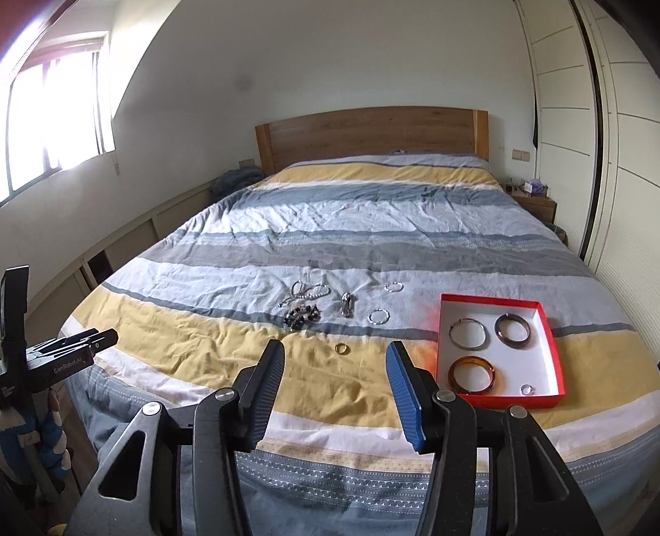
[INFO] striped duvet (x, y): (371, 231)
[INFO] depth order the spot at (416, 193) vs the spot at (264, 195) - farther: the spot at (264, 195)
